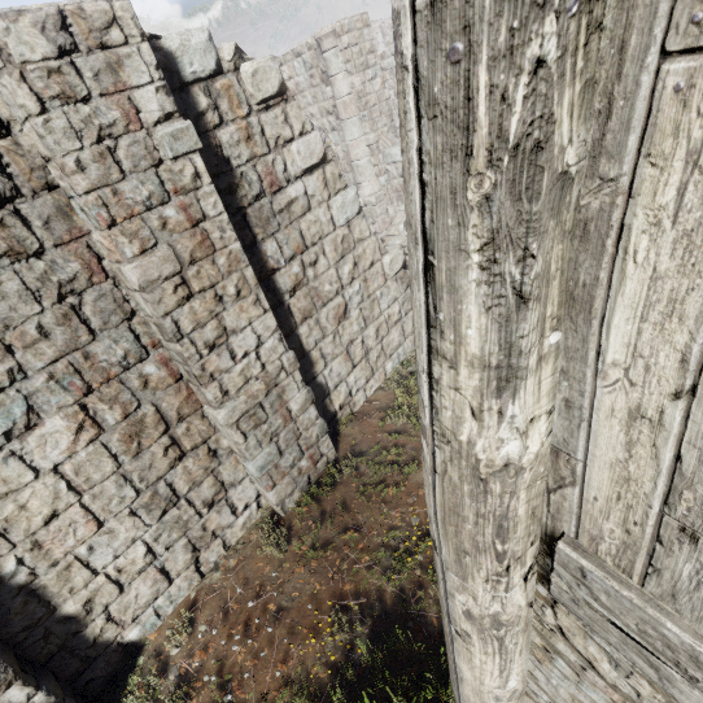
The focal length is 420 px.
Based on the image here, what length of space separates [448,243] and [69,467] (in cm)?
469

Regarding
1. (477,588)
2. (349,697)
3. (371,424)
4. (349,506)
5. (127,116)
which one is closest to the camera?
(477,588)

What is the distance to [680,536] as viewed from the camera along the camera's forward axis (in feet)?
4.55

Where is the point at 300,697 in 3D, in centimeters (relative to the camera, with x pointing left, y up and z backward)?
(54, -352, -431)

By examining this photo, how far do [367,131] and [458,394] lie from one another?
531 inches

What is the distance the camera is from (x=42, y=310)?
3.76 metres

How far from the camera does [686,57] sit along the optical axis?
2.74 feet

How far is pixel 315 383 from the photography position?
679cm

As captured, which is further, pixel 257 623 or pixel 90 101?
pixel 257 623

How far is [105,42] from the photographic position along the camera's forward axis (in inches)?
135

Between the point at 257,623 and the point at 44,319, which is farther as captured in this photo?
the point at 257,623

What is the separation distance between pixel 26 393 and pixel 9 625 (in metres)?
2.41

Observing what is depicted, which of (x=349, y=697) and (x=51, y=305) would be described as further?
(x=349, y=697)

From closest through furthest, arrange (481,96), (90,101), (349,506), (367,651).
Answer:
(481,96) < (90,101) < (367,651) < (349,506)

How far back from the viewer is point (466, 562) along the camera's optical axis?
203 cm

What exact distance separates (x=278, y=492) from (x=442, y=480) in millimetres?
4686

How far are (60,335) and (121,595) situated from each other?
326cm

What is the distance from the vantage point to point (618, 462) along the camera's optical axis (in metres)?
1.44

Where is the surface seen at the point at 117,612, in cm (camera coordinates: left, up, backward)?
(283, -314, -491)

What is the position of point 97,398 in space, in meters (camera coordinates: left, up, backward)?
(2.72, -0.50, -4.28)

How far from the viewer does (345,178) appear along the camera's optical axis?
14.8 m

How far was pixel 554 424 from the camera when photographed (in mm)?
1594

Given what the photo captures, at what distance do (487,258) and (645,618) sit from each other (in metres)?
1.50
